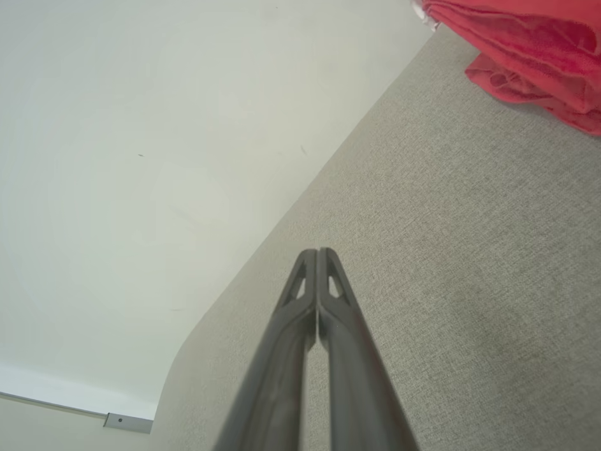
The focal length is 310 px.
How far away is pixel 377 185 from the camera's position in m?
0.346

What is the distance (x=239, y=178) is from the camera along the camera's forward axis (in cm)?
62.0

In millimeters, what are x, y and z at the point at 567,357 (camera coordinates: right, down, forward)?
(120, 59, 123)

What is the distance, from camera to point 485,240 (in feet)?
0.606

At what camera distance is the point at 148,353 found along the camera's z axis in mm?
847

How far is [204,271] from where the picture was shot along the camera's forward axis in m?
0.729

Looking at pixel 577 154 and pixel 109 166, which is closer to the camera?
pixel 577 154

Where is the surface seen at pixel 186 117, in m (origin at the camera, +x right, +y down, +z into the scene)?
(-0.194, -0.184, 0.571)

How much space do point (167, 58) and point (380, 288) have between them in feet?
1.627

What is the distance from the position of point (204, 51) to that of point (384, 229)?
1.411 feet

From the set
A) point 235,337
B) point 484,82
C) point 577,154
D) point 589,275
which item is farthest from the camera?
point 235,337

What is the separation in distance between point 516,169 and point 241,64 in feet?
1.555

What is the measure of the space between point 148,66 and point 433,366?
57.8cm

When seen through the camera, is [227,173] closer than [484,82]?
No

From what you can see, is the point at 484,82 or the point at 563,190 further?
the point at 484,82

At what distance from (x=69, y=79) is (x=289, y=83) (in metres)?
0.335

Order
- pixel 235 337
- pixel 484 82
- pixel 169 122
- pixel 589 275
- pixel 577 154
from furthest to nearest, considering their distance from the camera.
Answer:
pixel 169 122 > pixel 235 337 > pixel 484 82 > pixel 577 154 > pixel 589 275

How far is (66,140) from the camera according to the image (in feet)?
1.856

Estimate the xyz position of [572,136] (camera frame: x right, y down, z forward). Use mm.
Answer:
(160, -53, 171)

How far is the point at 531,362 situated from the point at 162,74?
1.974 feet

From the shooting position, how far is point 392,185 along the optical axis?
31.7cm

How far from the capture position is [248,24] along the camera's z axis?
511 millimetres

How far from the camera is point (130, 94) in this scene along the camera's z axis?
0.545m
